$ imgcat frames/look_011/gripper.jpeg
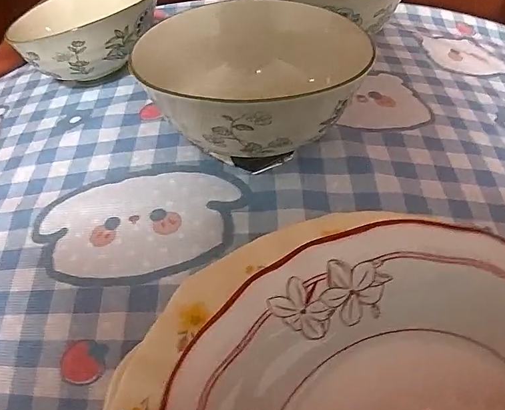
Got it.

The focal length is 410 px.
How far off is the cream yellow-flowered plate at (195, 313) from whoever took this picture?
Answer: Around 13.5 centimetres
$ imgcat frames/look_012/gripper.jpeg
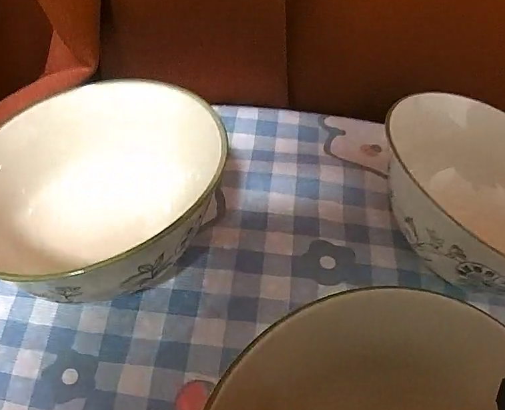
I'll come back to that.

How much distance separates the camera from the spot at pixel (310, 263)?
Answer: Around 21.5 centimetres
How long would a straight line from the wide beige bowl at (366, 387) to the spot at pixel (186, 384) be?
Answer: Around 8.5 centimetres
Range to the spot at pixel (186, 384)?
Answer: Around 16.7 centimetres
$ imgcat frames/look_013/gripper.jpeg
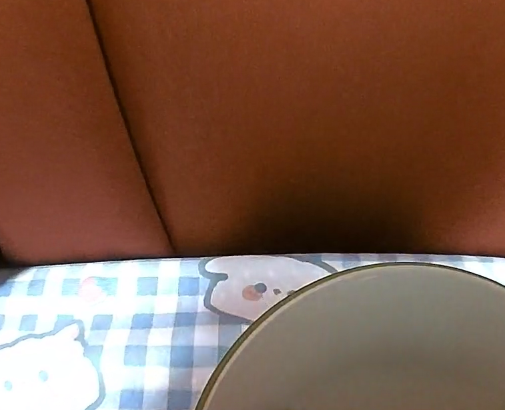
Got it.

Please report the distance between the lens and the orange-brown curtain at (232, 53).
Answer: Around 20.0 centimetres
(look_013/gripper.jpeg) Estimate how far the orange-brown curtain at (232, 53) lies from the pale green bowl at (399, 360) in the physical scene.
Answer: Around 16.0 centimetres
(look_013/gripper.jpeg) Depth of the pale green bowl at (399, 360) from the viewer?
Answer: Around 11.9 centimetres
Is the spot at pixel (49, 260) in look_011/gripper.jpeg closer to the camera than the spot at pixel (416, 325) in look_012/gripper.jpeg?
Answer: No
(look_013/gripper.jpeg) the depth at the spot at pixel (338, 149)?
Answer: Around 24.7 centimetres
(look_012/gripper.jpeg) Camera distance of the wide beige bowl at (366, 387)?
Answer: Around 12.0 centimetres
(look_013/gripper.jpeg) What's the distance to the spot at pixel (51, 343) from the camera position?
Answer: Around 24.1 centimetres
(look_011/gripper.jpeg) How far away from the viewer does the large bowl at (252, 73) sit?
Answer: Around 24.8 centimetres
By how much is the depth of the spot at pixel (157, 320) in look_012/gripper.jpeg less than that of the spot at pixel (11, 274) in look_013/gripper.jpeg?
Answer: 9.9 centimetres
